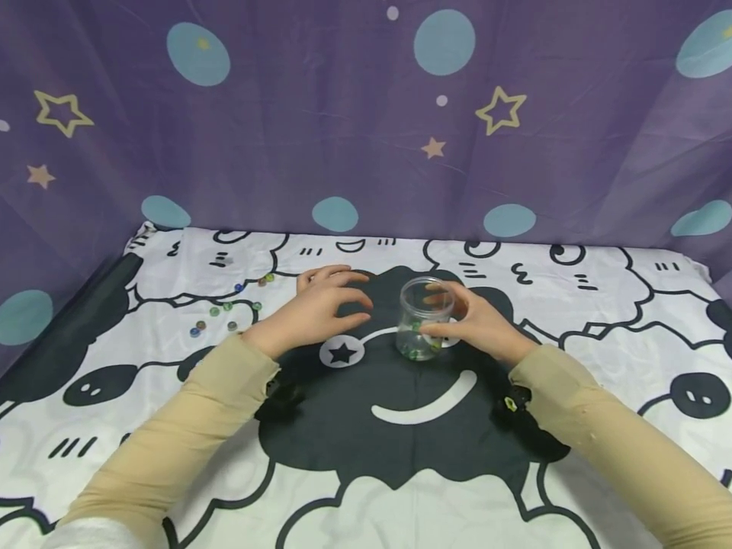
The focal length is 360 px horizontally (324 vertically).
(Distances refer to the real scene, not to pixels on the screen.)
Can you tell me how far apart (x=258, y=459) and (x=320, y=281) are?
0.725ft

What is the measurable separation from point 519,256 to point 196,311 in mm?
546

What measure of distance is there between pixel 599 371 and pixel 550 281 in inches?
7.18

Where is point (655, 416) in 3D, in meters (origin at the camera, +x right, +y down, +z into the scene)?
(0.340, 0.185, 0.420)

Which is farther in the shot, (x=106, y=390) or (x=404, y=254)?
(x=404, y=254)

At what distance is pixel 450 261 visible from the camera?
0.638 meters

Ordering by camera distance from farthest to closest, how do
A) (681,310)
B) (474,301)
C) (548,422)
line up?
(681,310) → (474,301) → (548,422)

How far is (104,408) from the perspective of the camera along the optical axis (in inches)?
17.32

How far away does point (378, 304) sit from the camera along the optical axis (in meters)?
0.560

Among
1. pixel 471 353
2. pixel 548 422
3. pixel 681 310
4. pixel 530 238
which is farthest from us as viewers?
pixel 530 238

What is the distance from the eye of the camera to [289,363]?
47.5cm

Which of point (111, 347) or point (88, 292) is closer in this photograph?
point (111, 347)

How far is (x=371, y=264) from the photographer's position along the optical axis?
24.58 inches

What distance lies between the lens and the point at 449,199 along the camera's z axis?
2.006 ft

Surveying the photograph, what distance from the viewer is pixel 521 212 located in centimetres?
61.2

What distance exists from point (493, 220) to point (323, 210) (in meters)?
0.302

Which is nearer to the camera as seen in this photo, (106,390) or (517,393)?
(517,393)

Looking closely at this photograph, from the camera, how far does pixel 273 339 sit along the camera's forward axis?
360 mm

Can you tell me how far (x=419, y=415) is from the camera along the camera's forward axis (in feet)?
1.392

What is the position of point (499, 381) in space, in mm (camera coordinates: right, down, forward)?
(167, 148, 450)

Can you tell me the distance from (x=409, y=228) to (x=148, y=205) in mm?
475

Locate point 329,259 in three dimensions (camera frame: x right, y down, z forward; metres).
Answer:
(-0.064, -0.030, 0.644)

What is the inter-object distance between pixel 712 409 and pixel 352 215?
57.8 centimetres
